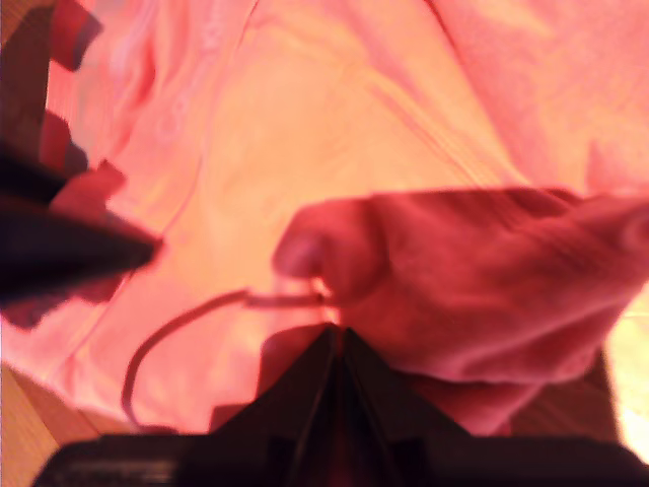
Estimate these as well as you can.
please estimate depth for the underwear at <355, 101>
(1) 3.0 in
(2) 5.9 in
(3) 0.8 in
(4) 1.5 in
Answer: (2)
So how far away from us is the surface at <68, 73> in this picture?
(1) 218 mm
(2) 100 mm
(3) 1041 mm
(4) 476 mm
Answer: (1)
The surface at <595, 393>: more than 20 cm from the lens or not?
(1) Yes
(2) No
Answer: (2)
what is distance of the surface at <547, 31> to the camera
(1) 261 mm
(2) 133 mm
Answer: (2)
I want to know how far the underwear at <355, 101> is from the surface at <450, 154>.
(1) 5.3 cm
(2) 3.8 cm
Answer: (2)
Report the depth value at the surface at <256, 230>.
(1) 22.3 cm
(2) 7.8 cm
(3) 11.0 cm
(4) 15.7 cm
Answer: (4)
